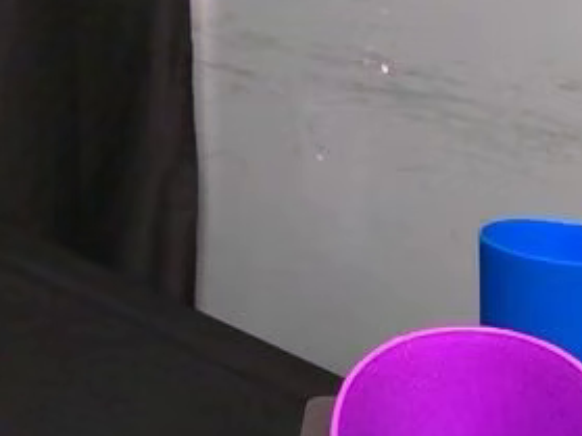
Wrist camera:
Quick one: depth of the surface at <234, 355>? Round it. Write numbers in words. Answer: Sixty-one centimetres.
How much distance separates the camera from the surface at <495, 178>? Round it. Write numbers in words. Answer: Seventy-eight centimetres.
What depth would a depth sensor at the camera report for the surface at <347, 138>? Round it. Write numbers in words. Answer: Ninety-two centimetres.
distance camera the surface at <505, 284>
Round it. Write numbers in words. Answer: Twenty-nine centimetres.
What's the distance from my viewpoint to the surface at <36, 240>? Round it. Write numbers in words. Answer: Eighty-three centimetres.
